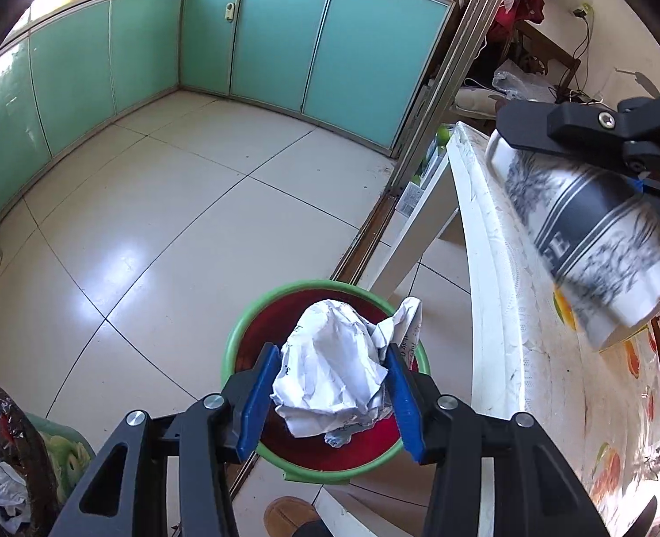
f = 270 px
sensor-to-tiled floor at pixel (167, 216) distance ... 66 cm
viewer distance to the crumpled paper ball at pixel (337, 375) ... 9 cm
sensor-to-point (452, 462) distance ... 5 cm
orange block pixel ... can't see any orange block
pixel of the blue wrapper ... no blue wrapper in this image
